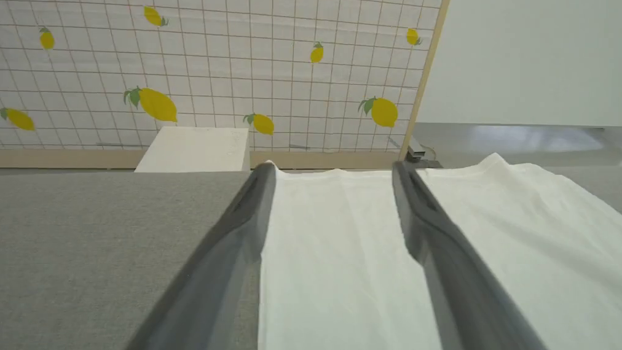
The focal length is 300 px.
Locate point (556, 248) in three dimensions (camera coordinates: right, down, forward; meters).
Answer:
(0.217, 0.066, 0.261)

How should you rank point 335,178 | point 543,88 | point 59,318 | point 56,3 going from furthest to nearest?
point 543,88 > point 56,3 > point 335,178 > point 59,318

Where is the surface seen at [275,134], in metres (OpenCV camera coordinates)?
(-0.101, -0.114, 0.843)

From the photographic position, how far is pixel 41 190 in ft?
0.959

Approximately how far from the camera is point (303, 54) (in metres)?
0.710

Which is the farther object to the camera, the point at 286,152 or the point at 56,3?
the point at 286,152

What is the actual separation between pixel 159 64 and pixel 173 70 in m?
0.031

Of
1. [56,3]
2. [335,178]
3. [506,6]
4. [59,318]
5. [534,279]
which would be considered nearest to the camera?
[59,318]

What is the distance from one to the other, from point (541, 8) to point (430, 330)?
1070mm

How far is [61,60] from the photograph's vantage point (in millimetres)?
662

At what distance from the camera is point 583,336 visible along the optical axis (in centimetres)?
19.7

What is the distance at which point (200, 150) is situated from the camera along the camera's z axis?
73.0 centimetres

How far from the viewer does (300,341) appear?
0.614 feet

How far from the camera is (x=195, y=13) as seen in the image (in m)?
0.632

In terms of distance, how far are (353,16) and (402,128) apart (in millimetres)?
350

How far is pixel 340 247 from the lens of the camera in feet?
0.810

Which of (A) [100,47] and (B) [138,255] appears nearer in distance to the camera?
(B) [138,255]

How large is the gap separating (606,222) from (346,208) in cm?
26.9

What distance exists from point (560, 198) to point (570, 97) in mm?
1047

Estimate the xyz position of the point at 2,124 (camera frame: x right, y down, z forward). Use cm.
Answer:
(-77.4, -12.5, 74.2)

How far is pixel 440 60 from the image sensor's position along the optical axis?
2.987 feet

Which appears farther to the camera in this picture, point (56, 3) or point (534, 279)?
point (56, 3)

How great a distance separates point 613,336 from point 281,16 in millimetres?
708
